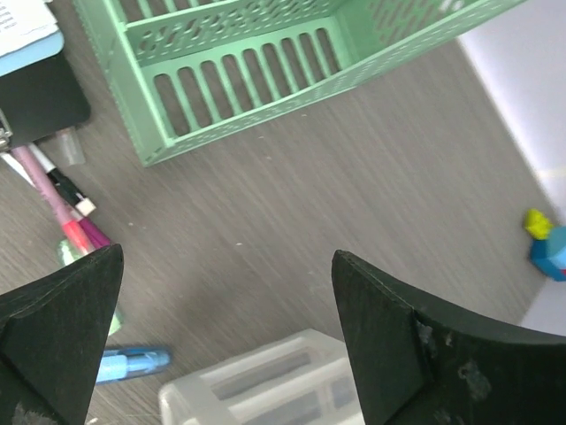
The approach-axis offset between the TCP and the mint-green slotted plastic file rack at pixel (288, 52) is 30 cm.
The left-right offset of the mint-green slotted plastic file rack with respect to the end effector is 6 cm to the right.
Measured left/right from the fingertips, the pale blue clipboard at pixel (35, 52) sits 14 cm to the left.
